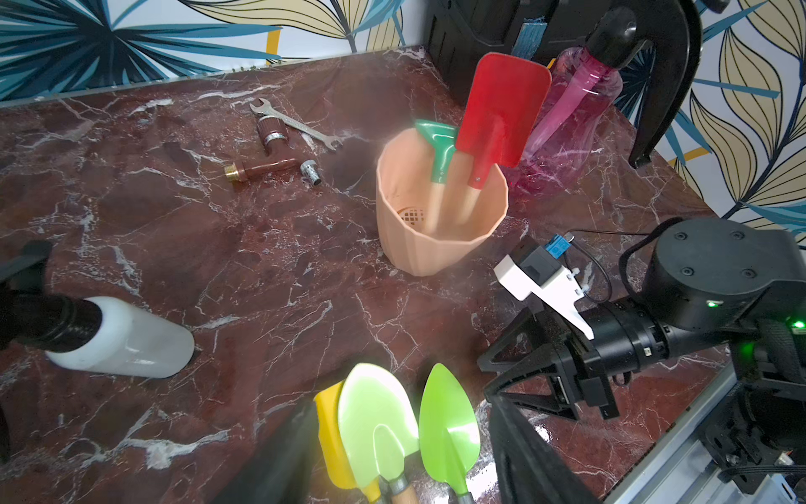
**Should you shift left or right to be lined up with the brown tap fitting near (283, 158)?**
left

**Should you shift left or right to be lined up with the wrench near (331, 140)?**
left

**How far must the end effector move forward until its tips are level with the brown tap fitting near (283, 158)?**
33.2 cm more.

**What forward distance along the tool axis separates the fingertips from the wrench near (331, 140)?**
39.2 cm more.

